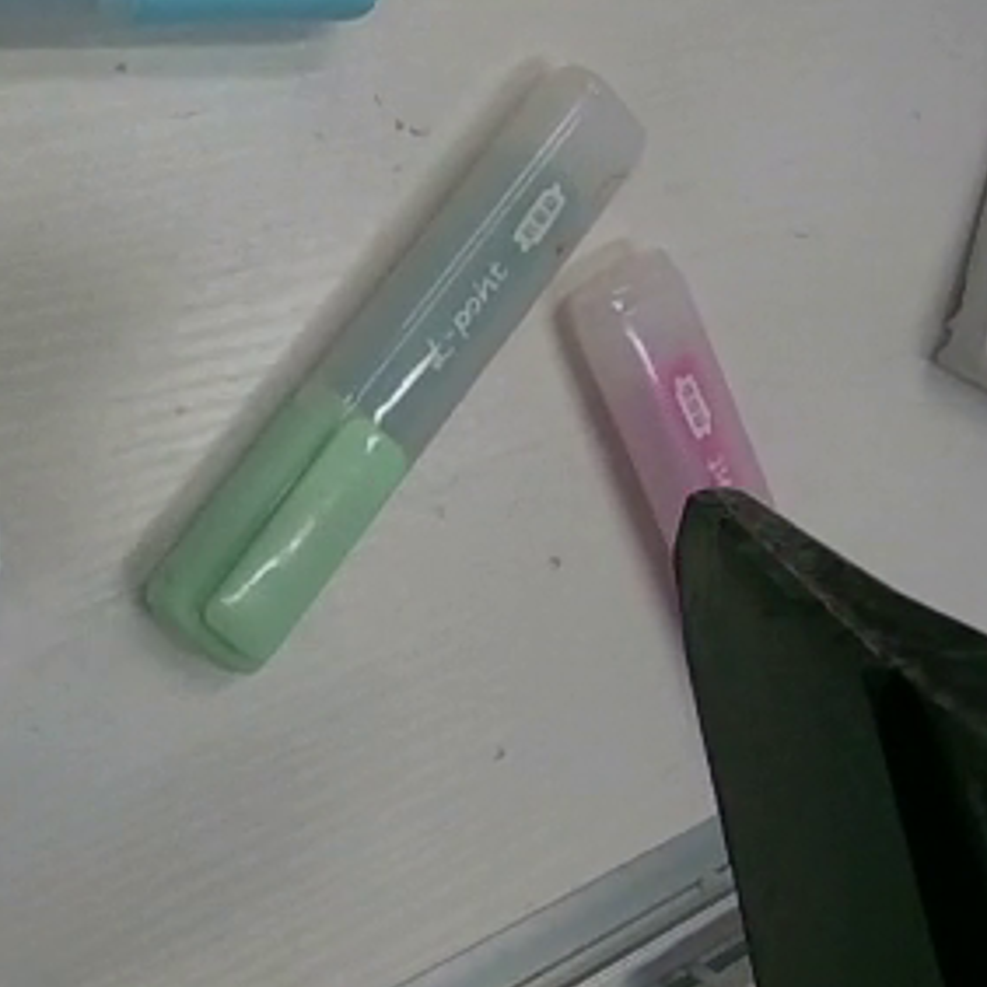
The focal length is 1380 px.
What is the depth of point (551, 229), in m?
0.23
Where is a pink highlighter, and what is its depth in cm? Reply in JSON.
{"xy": [638, 330], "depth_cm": 25.1}
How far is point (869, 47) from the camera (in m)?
0.28
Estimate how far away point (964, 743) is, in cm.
7.8
